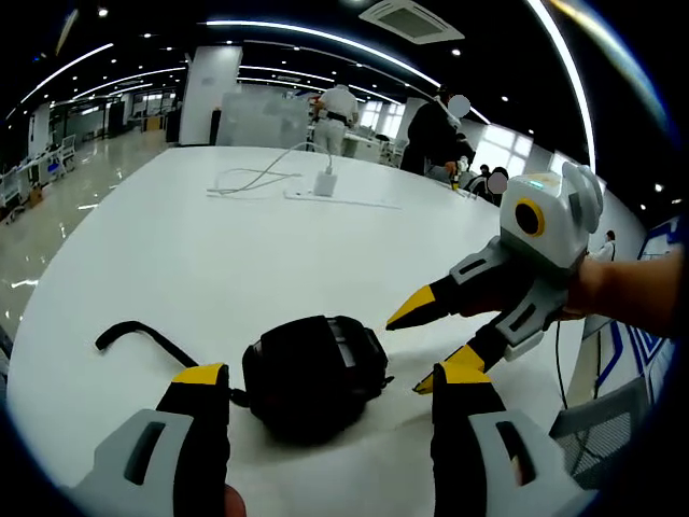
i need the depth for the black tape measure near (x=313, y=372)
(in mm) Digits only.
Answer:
97
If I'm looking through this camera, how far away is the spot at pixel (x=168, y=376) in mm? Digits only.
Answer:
128
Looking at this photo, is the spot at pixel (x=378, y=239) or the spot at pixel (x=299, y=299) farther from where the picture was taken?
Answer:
spot at pixel (x=378, y=239)
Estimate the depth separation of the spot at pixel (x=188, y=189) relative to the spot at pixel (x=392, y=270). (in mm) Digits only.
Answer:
73
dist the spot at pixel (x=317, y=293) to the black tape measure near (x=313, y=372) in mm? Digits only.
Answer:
161
